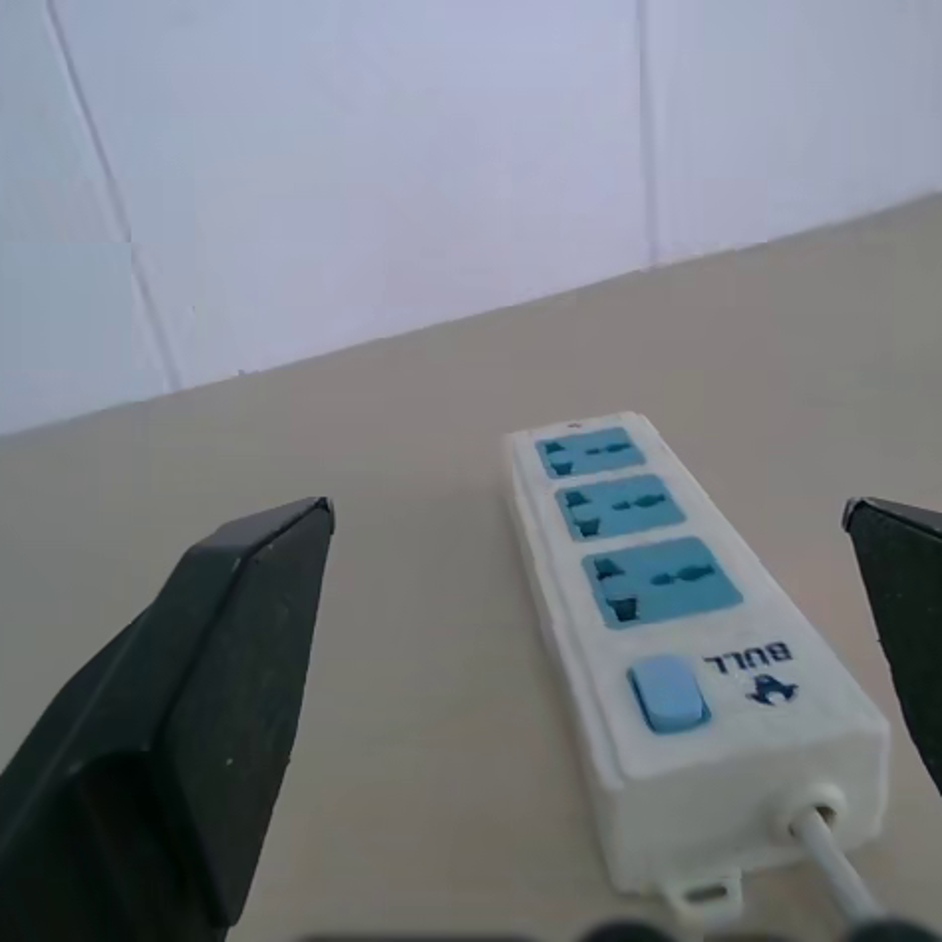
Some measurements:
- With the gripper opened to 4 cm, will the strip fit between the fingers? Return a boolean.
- False
